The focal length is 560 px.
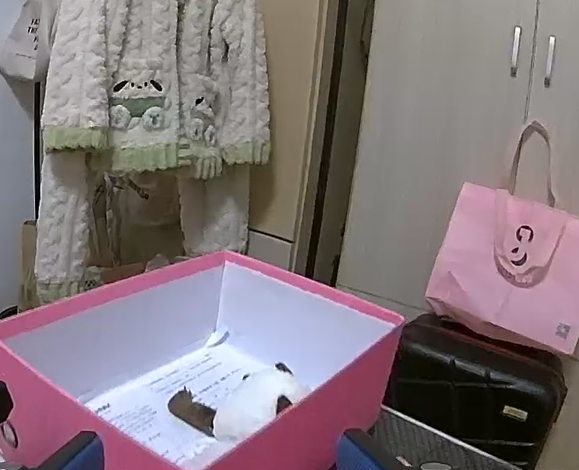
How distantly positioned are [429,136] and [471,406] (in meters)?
0.55

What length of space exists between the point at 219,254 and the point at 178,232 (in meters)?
1.05

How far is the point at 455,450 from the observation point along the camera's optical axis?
48.4 centimetres

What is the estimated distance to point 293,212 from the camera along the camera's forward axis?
1.46 meters

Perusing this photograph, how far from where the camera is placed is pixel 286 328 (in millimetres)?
554

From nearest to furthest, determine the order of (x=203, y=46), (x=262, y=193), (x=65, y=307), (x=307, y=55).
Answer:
(x=65, y=307) < (x=203, y=46) < (x=307, y=55) < (x=262, y=193)

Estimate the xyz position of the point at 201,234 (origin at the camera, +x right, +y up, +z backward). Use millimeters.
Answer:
(-226, 3, -1459)

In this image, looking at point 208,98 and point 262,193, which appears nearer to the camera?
point 208,98

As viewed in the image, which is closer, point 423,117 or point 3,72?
point 423,117

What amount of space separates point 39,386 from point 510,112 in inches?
40.63

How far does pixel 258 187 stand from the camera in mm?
1493

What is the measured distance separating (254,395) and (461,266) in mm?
735

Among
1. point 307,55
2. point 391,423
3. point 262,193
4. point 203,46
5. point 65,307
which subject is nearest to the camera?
point 65,307

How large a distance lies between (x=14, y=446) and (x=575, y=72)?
3.665 ft

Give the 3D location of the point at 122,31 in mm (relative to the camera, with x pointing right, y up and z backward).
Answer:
(-318, 414, -1050)

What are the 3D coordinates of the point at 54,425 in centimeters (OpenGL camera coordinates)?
(-14.3, -11.5, -31.2)

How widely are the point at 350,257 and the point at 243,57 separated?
519mm

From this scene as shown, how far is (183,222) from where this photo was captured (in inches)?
57.76

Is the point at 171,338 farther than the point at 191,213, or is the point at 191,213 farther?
the point at 191,213

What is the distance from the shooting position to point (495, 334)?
1031 mm

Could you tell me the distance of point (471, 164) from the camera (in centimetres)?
113.3

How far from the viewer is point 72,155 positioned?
42.90 inches

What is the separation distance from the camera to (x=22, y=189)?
63.56 inches
